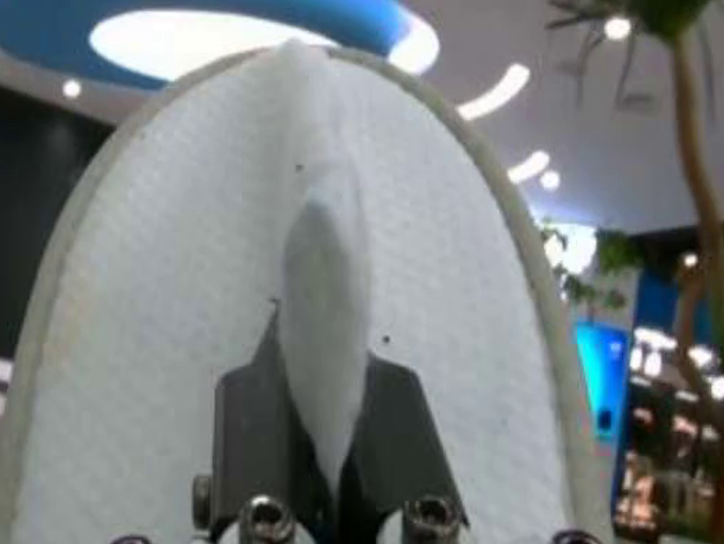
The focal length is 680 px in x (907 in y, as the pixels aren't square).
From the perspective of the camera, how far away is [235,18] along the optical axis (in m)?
5.236

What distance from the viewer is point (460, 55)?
561.8cm

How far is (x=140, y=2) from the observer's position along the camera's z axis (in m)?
5.278

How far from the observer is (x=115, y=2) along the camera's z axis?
5316 mm
